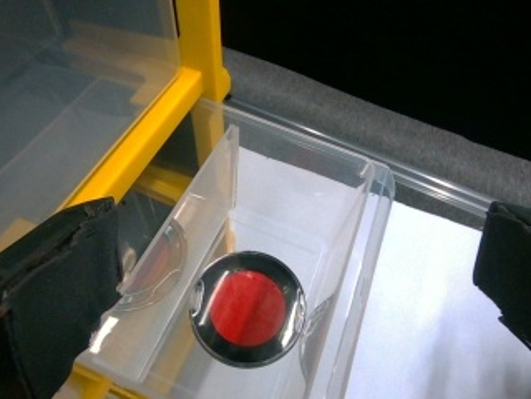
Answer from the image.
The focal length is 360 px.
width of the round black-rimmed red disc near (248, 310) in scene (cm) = 5.9
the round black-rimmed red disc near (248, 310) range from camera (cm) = 18.8
